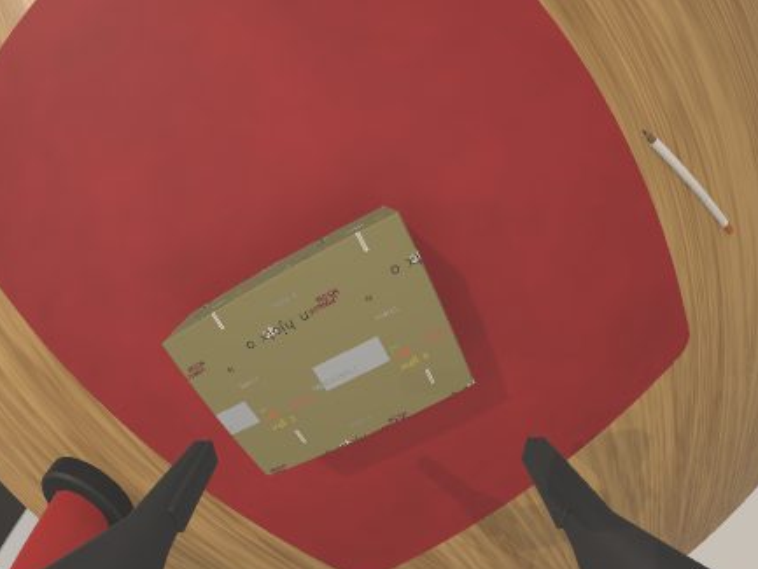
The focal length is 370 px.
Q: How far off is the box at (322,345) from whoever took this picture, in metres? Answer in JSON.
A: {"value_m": 0.159}
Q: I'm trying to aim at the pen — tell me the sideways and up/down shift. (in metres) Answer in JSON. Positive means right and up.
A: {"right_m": 0.231, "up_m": 0.115}
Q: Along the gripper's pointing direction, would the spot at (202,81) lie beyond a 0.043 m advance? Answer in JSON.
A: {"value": true}
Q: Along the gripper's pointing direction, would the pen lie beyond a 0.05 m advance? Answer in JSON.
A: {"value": true}
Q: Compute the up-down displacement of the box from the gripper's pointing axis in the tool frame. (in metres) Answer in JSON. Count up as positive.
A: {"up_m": 0.016}
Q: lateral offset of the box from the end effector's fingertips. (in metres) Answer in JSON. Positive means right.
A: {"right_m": -0.020}
